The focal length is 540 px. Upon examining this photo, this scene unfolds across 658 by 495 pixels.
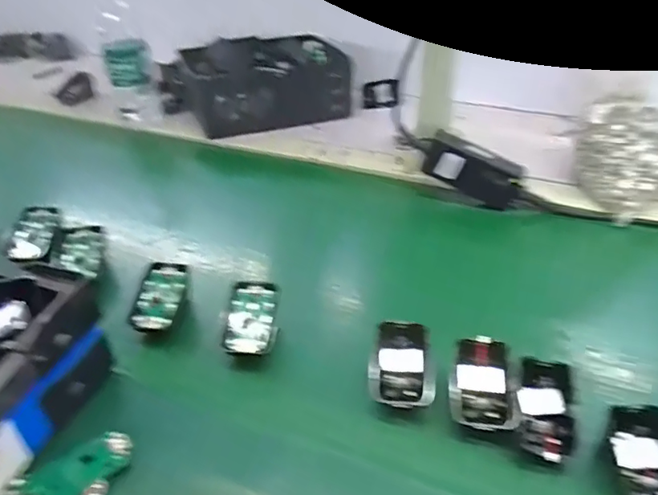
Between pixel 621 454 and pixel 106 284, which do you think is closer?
pixel 621 454

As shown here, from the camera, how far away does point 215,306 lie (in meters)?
0.496

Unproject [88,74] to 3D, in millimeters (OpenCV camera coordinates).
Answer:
(-444, -320, 999)

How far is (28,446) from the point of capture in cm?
36.7

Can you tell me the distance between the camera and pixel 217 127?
78.8 cm

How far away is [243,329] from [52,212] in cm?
30.3

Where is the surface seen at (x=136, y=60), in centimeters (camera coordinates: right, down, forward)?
(-29.5, -28.6, 82.9)

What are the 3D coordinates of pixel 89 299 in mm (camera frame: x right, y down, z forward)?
(-177, 38, 398)

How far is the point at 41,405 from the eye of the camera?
14.64 inches

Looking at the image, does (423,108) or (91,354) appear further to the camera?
(423,108)

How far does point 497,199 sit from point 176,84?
22.91 inches

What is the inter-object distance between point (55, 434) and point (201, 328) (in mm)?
146

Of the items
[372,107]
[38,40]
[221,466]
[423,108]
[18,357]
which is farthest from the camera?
[38,40]

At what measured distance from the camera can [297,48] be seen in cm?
91.5

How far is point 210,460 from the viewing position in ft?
1.301

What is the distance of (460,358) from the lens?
1.378 ft

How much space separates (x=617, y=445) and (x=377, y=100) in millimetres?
707

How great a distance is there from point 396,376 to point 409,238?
0.390 metres

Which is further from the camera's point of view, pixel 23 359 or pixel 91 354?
pixel 91 354

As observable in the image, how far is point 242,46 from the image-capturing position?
2.906ft

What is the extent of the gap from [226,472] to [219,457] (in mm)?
14

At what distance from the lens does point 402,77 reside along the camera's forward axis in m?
0.932

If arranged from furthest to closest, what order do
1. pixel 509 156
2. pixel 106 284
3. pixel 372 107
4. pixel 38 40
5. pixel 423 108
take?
1. pixel 38 40
2. pixel 372 107
3. pixel 509 156
4. pixel 423 108
5. pixel 106 284
